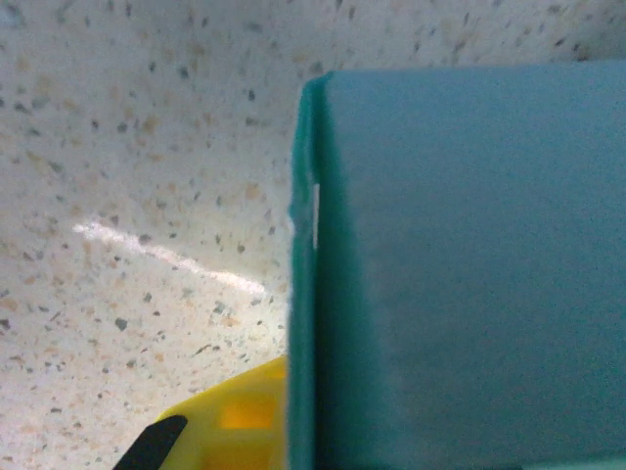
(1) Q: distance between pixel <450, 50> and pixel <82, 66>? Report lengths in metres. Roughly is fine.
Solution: 0.08 m
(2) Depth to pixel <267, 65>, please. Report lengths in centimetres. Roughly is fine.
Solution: 8 cm
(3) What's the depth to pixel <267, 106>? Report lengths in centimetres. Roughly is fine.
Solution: 9 cm
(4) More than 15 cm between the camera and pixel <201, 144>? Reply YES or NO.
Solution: NO
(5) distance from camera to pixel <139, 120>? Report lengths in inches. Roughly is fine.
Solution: 3 in
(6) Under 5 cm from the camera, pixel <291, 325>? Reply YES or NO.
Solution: NO
